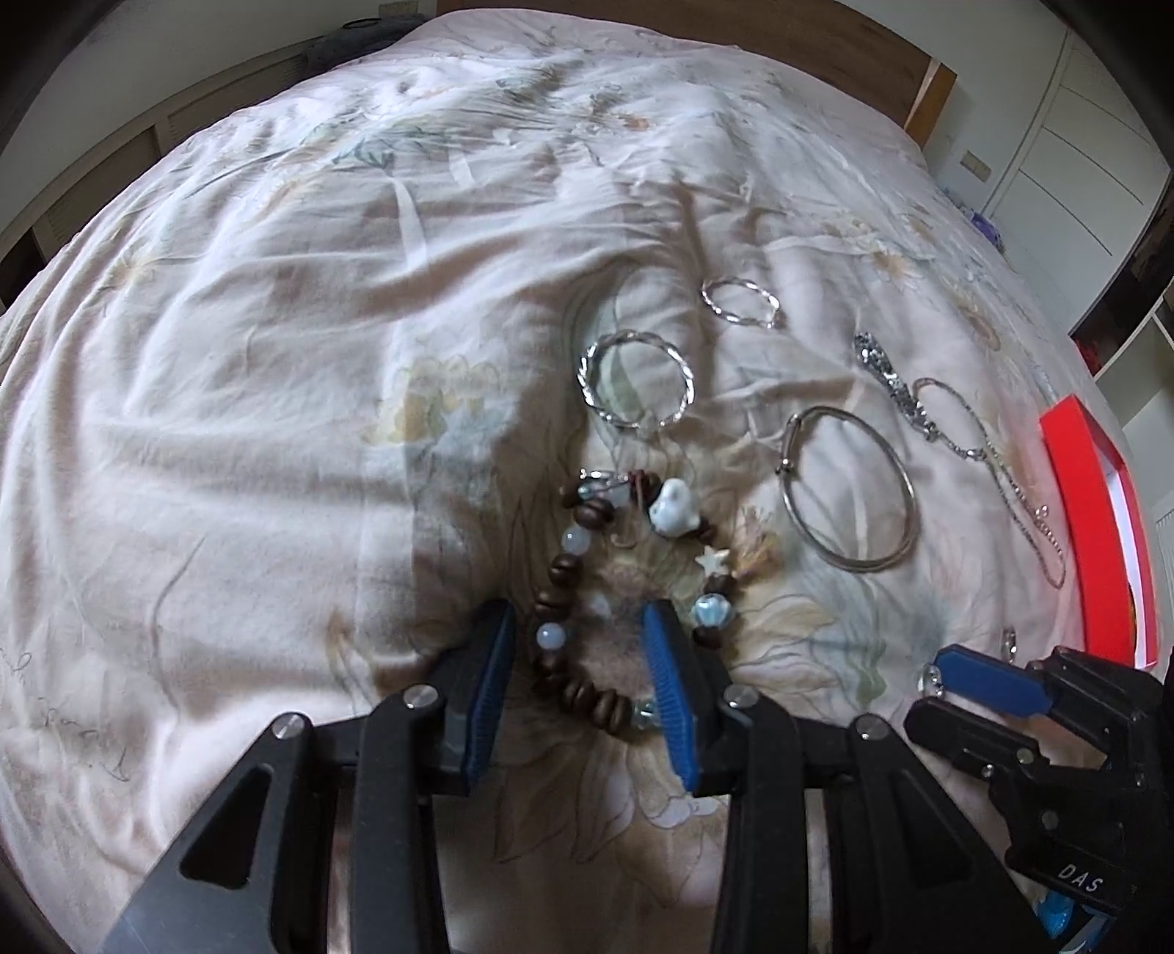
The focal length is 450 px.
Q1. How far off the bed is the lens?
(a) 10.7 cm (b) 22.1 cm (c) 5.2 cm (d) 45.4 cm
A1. (a) 10.7 cm

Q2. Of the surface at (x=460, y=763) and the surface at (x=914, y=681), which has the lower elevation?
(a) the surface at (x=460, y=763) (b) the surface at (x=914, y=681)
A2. (b) the surface at (x=914, y=681)

